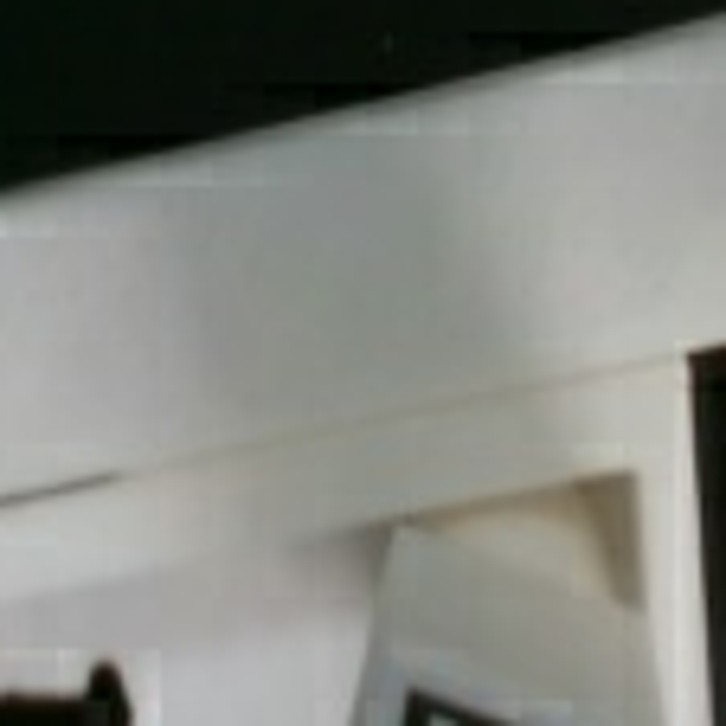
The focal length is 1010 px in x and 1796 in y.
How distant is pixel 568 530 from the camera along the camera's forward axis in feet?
0.396

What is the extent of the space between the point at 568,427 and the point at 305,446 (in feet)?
0.100

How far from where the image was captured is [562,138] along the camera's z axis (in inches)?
4.36

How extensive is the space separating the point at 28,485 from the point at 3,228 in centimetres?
1.7

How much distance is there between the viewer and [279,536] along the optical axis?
0.122 metres

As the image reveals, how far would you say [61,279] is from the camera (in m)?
0.123

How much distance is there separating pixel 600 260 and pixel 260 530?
0.044 metres

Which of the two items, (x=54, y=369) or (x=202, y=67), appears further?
(x=202, y=67)

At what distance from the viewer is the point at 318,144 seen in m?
0.115

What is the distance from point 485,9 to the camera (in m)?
0.137

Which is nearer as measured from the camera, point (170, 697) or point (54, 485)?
point (54, 485)

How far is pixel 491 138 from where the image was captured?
11.2 centimetres

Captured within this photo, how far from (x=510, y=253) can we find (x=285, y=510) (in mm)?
32

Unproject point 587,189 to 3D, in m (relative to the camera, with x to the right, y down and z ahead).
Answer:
(0.025, -0.011, 0.111)

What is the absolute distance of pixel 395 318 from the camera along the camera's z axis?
0.382ft

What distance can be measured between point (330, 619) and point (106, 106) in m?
0.052

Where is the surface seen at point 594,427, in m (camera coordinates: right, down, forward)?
(0.026, 0.004, 0.114)

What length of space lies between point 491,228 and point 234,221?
0.030 metres

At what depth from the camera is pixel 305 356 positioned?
119 millimetres

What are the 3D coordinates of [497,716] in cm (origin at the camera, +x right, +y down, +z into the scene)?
(1.3, 1.9, 9.7)

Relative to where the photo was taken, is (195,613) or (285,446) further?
(195,613)
